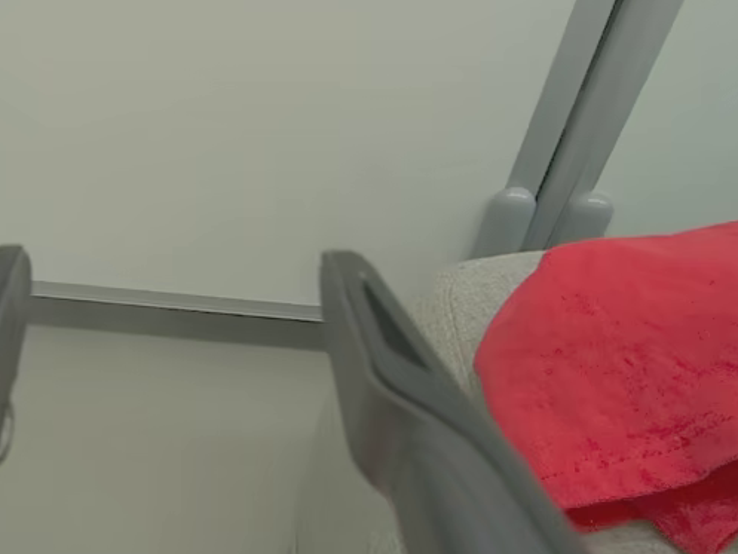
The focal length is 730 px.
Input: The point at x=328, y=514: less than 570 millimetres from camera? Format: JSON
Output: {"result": true}
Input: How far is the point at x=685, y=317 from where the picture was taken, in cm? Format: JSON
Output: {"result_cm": 29.0}
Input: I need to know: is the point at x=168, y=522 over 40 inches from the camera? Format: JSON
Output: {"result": false}
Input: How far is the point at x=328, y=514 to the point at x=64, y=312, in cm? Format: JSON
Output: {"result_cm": 47.3}
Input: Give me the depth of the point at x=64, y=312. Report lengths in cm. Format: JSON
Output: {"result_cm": 76.9}
